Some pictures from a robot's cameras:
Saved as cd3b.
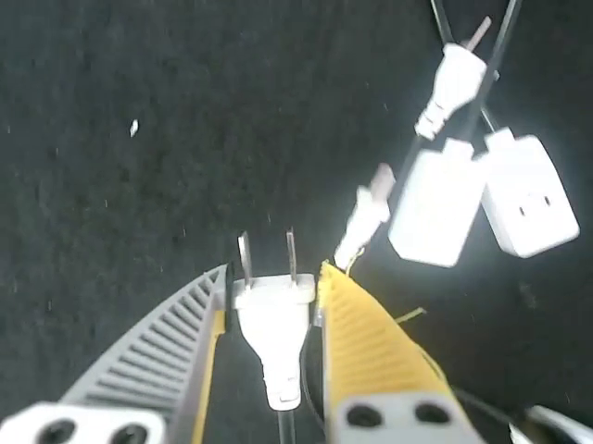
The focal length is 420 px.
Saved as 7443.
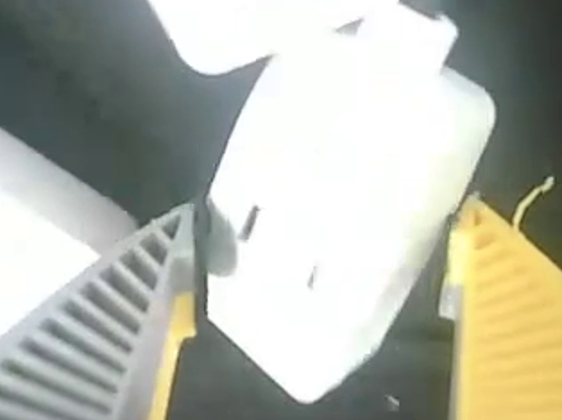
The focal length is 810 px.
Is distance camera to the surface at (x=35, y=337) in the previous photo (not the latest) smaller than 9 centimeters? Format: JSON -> {"result": false}
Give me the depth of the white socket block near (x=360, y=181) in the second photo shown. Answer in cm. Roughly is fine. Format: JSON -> {"result_cm": 12}
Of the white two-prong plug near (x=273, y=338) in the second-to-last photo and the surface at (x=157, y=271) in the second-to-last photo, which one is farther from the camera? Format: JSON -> {"result": "surface at (x=157, y=271) in the second-to-last photo"}
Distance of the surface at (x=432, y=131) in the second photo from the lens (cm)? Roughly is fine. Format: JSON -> {"result_cm": 12}
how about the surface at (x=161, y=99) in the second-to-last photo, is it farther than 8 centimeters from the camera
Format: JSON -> {"result": true}
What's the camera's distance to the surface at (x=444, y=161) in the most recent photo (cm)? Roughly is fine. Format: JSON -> {"result_cm": 12}
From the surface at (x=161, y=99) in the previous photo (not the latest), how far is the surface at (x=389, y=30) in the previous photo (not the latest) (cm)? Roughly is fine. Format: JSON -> {"result_cm": 10}
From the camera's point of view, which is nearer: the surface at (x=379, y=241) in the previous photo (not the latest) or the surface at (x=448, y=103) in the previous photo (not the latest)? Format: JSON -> {"result": "surface at (x=448, y=103) in the previous photo (not the latest)"}
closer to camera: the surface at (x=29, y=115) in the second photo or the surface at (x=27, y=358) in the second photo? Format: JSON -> {"result": "surface at (x=27, y=358) in the second photo"}
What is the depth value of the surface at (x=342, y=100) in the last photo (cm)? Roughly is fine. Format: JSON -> {"result_cm": 12}
